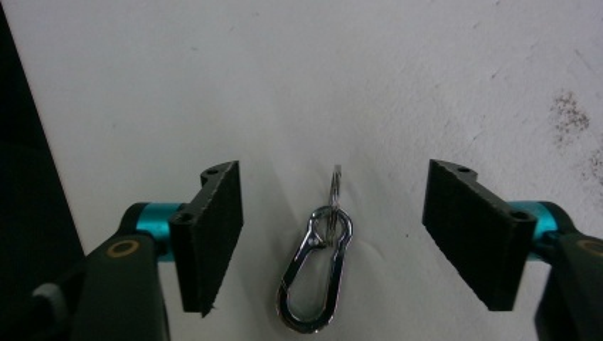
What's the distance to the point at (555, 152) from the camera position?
0.134 m

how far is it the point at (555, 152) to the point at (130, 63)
0.200 m

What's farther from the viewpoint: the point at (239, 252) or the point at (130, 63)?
The point at (130, 63)

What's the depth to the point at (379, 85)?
0.143 m

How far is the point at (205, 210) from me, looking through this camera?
0.072 m

